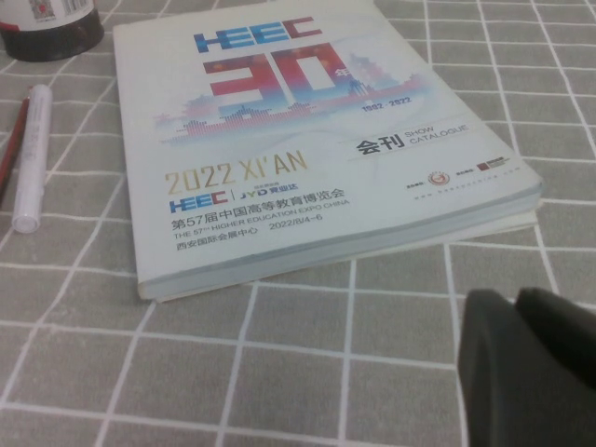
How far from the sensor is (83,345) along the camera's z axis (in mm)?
263

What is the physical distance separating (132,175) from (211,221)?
6.7 cm

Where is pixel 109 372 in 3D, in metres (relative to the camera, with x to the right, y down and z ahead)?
(-0.081, 0.063, 0.252)

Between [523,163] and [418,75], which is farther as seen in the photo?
[418,75]

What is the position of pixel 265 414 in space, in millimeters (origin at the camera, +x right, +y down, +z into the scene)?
(-10, 77, 234)

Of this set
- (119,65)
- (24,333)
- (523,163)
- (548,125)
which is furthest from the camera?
(119,65)

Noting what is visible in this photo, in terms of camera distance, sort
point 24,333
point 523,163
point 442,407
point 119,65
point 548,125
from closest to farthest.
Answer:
point 442,407 → point 24,333 → point 523,163 → point 548,125 → point 119,65

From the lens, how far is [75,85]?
17.23 inches

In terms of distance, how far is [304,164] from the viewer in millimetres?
326

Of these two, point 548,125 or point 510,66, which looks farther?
point 510,66

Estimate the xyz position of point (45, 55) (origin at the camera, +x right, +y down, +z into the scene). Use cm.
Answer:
(-19.9, -14.2, 46.1)

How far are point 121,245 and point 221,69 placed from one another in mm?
166

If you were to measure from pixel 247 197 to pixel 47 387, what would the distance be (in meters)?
0.133

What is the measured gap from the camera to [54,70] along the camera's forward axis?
0.455m

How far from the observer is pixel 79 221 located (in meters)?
0.324

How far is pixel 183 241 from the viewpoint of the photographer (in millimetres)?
284

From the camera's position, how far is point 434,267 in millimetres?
288

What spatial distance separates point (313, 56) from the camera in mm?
418

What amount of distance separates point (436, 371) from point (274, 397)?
71 mm

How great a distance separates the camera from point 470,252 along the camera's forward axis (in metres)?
0.295

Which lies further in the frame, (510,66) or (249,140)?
(510,66)

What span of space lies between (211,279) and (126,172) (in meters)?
0.118

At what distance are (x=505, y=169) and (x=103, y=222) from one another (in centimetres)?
22.8
